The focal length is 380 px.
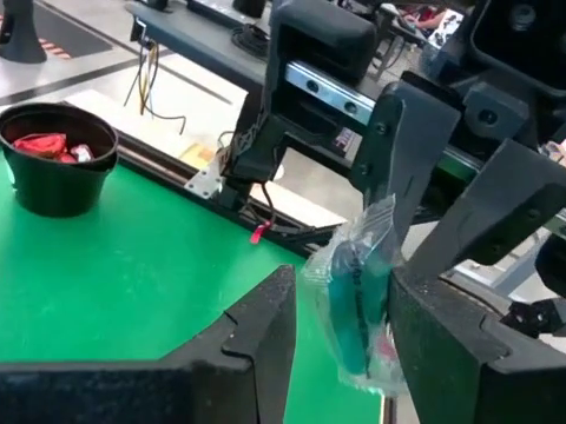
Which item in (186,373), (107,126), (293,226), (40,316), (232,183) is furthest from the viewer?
(293,226)

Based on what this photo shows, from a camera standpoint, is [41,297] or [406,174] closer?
[406,174]

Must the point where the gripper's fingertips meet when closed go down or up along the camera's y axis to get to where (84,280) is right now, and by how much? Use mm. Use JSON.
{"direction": "down", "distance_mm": 71}

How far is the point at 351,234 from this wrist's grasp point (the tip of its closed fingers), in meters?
0.016

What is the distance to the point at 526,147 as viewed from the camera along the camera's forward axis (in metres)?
0.124

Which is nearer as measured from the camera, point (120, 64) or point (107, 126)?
point (107, 126)

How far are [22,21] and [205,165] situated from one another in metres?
2.198

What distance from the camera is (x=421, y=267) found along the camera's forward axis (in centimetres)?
11.9

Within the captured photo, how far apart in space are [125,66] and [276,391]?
307.8cm

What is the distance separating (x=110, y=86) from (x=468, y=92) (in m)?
2.717

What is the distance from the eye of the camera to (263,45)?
1034 mm

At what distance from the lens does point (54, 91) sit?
2227 mm

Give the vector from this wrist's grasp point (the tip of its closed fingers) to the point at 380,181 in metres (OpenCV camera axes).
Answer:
(0.021, -0.032, 0.040)

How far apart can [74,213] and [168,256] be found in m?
0.149

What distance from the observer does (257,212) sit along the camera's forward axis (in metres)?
0.753

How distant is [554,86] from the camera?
13.2 centimetres

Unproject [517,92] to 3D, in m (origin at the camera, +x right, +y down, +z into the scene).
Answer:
(0.086, -0.044, 0.135)

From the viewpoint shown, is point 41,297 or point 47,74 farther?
point 47,74

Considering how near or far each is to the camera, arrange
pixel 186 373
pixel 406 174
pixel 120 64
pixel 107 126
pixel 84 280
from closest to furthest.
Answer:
1. pixel 186 373
2. pixel 406 174
3. pixel 84 280
4. pixel 107 126
5. pixel 120 64

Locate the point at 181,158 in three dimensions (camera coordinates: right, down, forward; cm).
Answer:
(-20.6, -10.9, 79.5)

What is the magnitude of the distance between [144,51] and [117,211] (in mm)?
645

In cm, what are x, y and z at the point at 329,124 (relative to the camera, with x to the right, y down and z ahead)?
(2.4, -4.4, 19.0)

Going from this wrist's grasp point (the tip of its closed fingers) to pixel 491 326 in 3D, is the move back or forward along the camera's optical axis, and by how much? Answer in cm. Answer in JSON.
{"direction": "back", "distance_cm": 4.1}

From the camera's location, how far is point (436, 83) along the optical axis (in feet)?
0.460

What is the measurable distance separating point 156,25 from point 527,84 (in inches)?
38.91

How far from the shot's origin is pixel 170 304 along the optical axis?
0.540m

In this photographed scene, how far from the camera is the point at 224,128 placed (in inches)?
105.38
